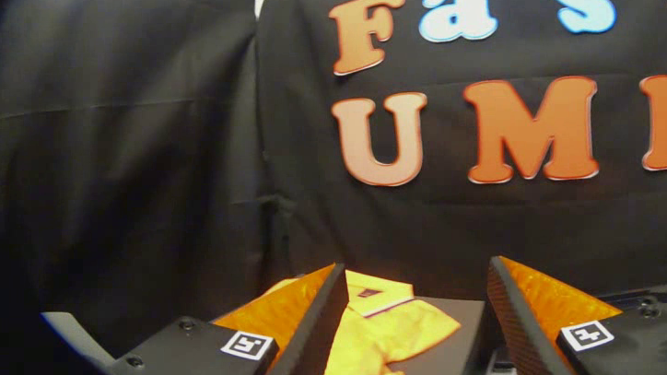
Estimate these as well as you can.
How far is pixel [245, 158] from pixel [540, 76] (centimetres)?
Answer: ~98.8 cm
camera to pixel [540, 76] longer than camera to pixel [310, 146]?
Answer: no
What depth does the camera see pixel [245, 158] at (centimetres)?
Answer: ~102.7 cm
Is pixel [430, 182] at a shallower depth than pixel [496, 165]?
Answer: no
